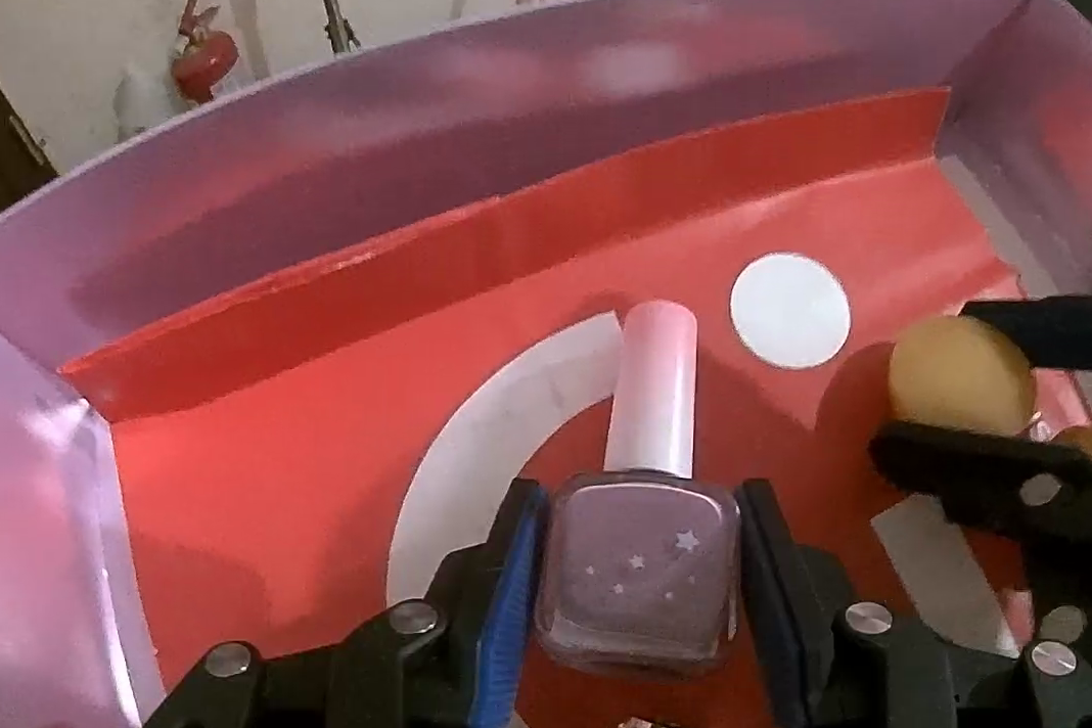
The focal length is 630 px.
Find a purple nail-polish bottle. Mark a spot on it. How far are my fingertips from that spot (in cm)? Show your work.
Where the fingertips would meet: pixel (635, 501), depth ≈ 13.1 cm
Purple nail-polish bottle: pixel (639, 577), depth ≈ 10.0 cm
Forward = object depth − fingertip depth = 10.0 − 13.1 = -3.1 cm
Right of the fingertips ≈ 0.1 cm
Down from the fingertips ≈ 0.5 cm
Total distance = √(forward² + right² + down²) = √((-3.1)² + 0.1² + 0.5²) = 3.1 cm
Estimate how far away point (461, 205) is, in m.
0.137
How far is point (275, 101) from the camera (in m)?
0.096
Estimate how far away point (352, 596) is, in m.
0.116
